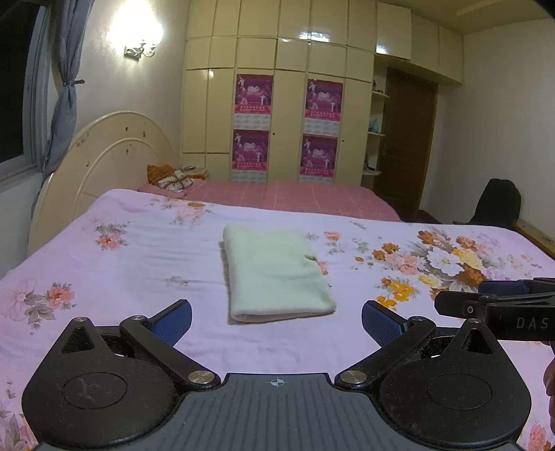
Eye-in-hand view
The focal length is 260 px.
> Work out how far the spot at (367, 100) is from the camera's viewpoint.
Approximately 252 cm.
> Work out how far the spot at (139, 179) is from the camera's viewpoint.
Approximately 178 cm.
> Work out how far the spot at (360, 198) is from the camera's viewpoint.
Approximately 208 cm.
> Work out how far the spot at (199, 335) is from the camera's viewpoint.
Approximately 37 cm.
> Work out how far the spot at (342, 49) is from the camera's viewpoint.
Approximately 223 cm.
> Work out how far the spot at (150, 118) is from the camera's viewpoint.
Approximately 177 cm.
